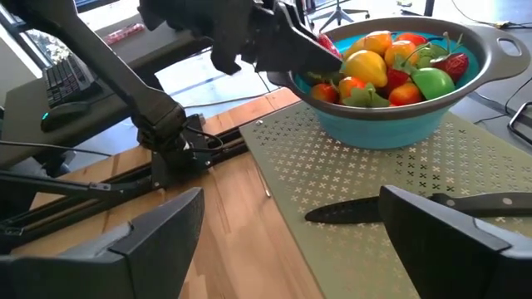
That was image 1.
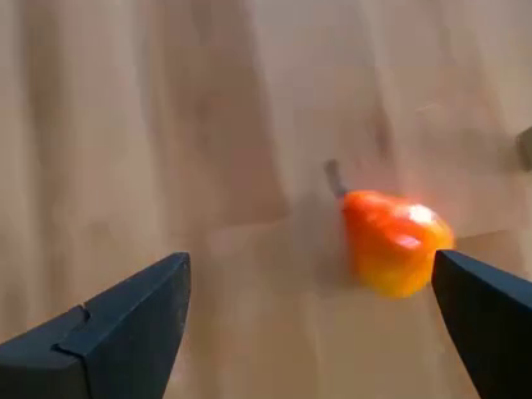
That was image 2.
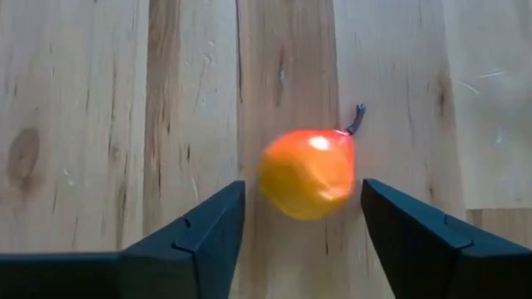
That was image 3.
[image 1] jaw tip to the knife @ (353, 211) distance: 15.3 cm.
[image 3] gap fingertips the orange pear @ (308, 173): 1.8 cm.
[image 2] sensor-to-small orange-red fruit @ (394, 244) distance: 12.2 cm.
